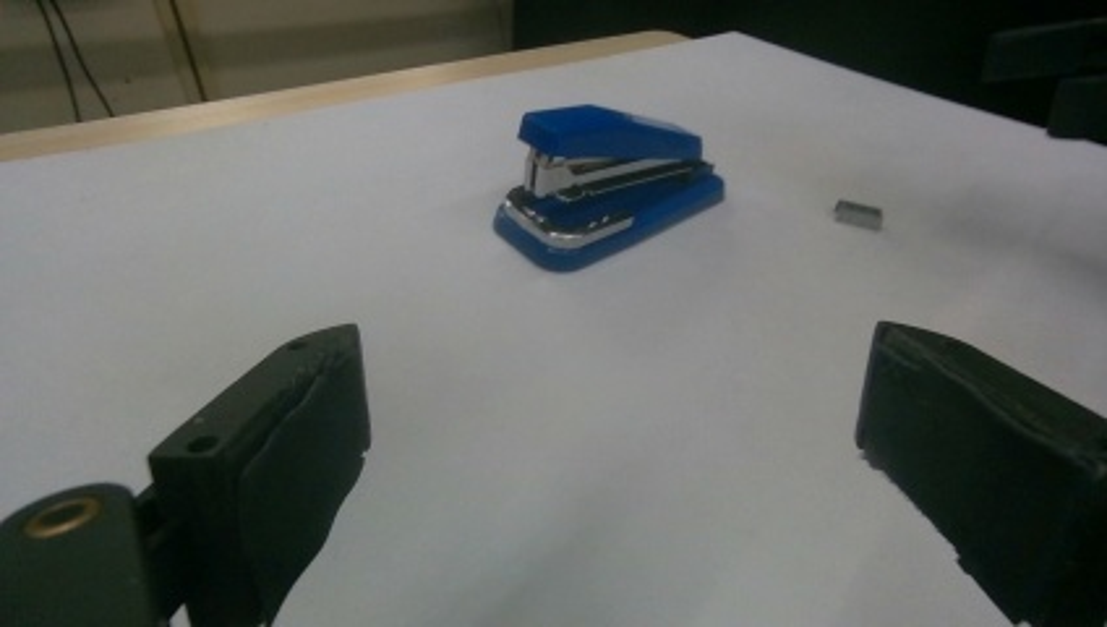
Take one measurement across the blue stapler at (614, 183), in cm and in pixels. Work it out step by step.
True size ~ 6.8 cm
Opposite edges: (595, 259), (631, 117)
Apparent size = sqrt((631 - 595)**2 + (259 - 117)**2) = 146 px
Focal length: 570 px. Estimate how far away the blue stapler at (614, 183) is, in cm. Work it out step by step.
Distance from the camera = focal length * true size / apparent size = 570 * 6.8 / 146 = 26.5 cm
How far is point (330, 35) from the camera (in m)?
1.40
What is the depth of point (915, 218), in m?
0.33
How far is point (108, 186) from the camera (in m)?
0.28
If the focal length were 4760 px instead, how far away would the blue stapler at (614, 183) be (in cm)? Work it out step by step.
Distance from the camera = focal length * true size / apparent size = 4760 * 6.8 / 146 = 221.7 cm
